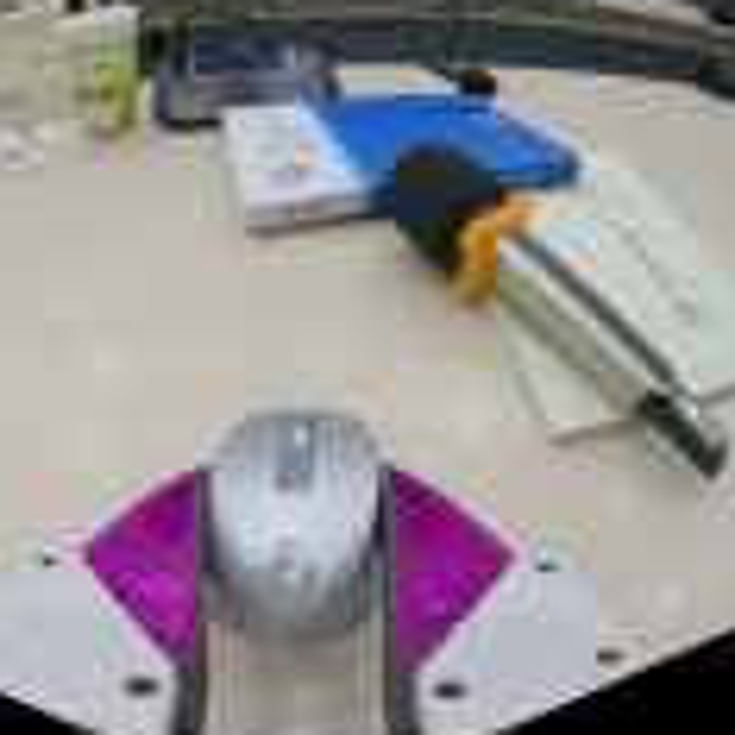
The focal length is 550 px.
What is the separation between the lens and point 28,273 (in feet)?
1.116

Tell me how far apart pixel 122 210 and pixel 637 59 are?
9.173 ft

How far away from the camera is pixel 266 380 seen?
0.294 meters

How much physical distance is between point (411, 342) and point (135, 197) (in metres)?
0.273

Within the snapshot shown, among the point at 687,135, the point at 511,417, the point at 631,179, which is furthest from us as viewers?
the point at 687,135

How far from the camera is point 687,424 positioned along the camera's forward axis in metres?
0.244

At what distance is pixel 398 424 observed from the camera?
280mm

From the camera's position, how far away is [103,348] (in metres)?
0.300

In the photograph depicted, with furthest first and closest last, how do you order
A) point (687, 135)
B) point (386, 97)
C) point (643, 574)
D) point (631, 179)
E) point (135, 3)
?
point (135, 3), point (687, 135), point (386, 97), point (631, 179), point (643, 574)

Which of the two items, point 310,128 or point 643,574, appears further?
point 310,128

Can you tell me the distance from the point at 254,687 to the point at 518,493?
147 mm

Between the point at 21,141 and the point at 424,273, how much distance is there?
1.583ft

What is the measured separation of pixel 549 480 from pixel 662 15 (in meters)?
2.171

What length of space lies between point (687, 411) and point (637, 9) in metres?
2.042

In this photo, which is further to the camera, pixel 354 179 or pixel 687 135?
pixel 687 135

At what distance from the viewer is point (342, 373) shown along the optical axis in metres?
0.302

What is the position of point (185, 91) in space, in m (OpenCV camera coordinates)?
(-0.191, -0.291, 0.509)

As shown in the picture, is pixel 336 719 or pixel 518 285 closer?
pixel 336 719

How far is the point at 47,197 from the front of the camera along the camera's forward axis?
0.413 meters

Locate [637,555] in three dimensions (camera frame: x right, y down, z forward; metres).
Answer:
(0.131, 0.095, 0.229)

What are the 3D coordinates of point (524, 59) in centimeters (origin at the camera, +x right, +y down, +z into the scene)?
(76.9, -136.3, 216.9)

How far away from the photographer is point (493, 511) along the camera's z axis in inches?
9.75

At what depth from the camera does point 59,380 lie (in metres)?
0.279
